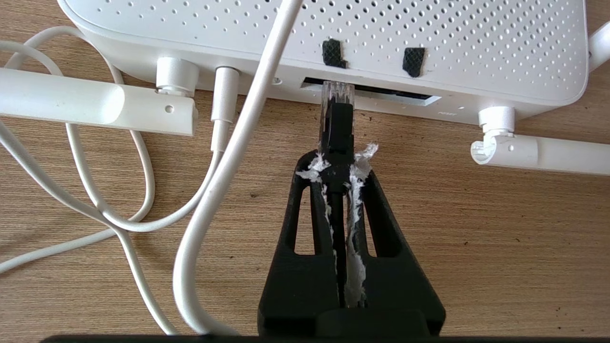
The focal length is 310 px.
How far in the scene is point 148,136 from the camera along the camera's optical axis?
0.440 feet

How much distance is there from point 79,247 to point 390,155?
5.62 inches

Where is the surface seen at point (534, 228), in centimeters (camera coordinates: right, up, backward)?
(12.7, -2.9, -16.9)

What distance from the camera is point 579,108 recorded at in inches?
7.30

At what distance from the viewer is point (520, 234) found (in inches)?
6.58

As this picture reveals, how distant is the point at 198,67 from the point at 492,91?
119mm

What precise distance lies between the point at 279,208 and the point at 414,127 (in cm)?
8.2

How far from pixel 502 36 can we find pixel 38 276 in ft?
0.698

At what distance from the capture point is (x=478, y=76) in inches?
4.96

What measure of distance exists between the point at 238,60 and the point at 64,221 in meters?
0.096

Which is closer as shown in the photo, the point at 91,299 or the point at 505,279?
the point at 91,299

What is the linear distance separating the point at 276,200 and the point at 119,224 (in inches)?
2.48

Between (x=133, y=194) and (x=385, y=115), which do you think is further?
(x=385, y=115)

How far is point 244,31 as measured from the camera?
0.353 ft

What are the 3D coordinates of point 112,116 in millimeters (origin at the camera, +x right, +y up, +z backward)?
(-67, 20, -105)

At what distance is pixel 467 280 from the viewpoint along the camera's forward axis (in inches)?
6.23

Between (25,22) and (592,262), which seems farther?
(592,262)

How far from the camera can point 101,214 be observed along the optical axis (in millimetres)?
112

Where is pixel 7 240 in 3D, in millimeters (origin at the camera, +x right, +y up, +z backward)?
(-117, -25, -119)

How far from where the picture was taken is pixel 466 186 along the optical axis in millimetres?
164

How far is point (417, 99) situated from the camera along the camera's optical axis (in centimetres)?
14.4
